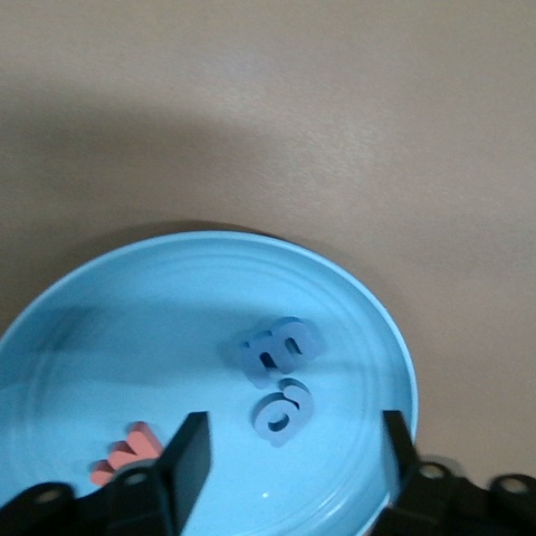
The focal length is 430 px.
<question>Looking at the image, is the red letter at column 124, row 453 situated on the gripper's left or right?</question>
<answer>left</answer>
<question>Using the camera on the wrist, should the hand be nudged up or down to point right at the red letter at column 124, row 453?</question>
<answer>down</answer>
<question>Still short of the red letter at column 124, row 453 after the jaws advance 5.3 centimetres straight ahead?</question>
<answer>nope</answer>
